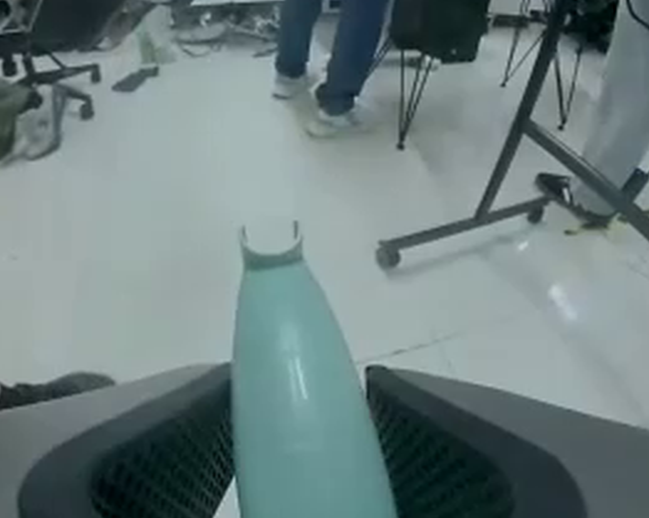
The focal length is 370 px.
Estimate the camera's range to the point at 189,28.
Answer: 210 cm
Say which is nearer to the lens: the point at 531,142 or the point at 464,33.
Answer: The point at 531,142
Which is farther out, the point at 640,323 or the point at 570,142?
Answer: The point at 570,142
